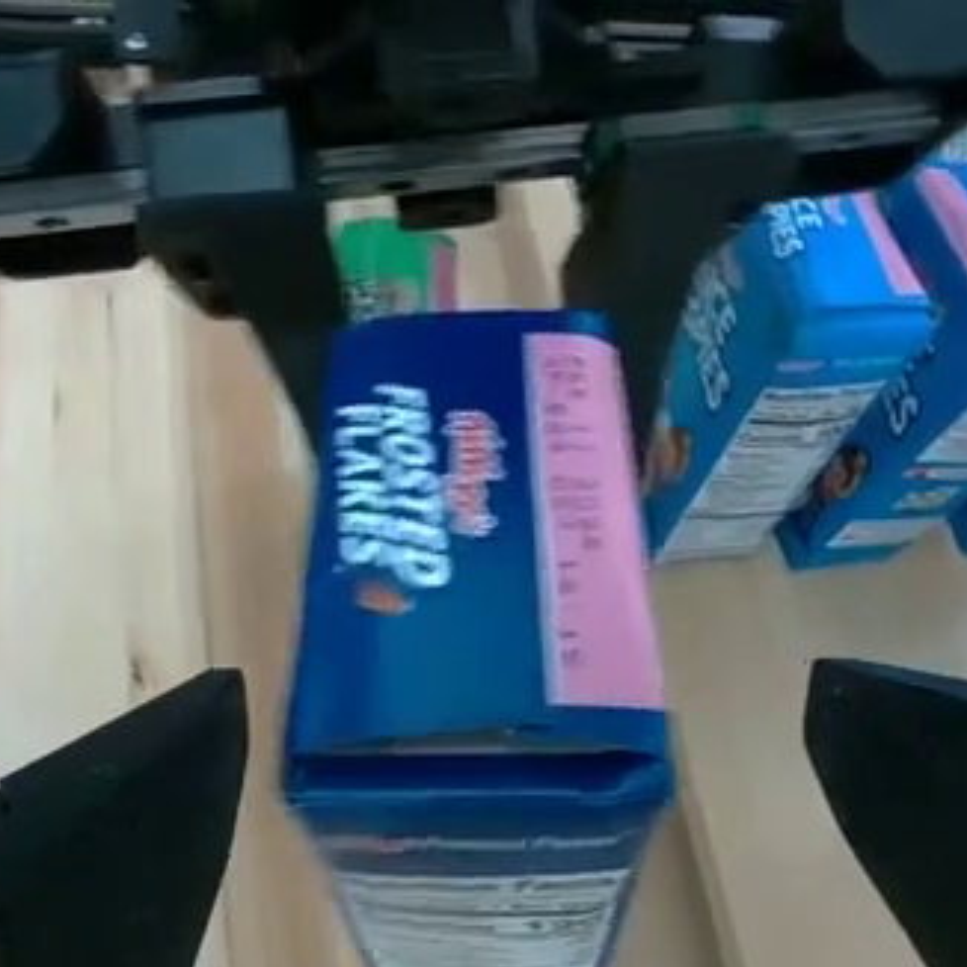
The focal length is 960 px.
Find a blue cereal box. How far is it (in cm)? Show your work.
Location: (476, 746)
Edge pixels: (298, 659), (657, 659)
Size in the image = 657 - 298 = 359 px
Real size ≈ 3.8 cm
Distance = focal length * real size / size in the image = 960 * 3.8 / 359 = 10.2 cm
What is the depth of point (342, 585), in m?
0.109
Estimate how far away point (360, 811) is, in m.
0.099
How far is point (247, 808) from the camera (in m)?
0.320
